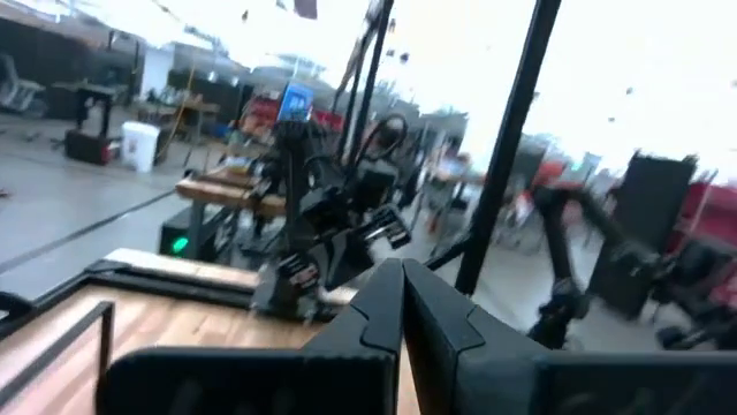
closest to cam between pixel (516,311) and pixel (358,398)?
A) pixel (358,398)
B) pixel (516,311)
A
If you stretched a string from pixel (358,398) straight to pixel (61,213), how long would it be?
A) 213 centimeters
B) 422 centimeters
B
Pixel (24,339) closer than pixel (139,81)?
A) No
B) Yes
B
Checking: how far is pixel (582,111) from my camera right now?
A) 1985 centimeters
B) 450 centimeters
C) 4170 centimeters
D) 945 centimeters
B
Compute the depth of pixel (466,118) in camera coordinates.
A) 959 centimeters
B) 1920 centimeters
C) 479 centimeters
D) 239 centimeters
C
So how far away from us is pixel (61,213) in this picture?
A) 325 centimeters
B) 486 centimeters
A
Let me check the distance from pixel (139,81) to pixel (516,311).
A) 164 centimeters
B) 299 centimeters
C) 992 centimeters
D) 544 centimeters
D
Roughly how far is pixel (466,118) from pixel (24,339) in the actual scene?
A) 340 centimeters
B) 677 centimeters
C) 480 centimeters
D) 240 centimeters
C
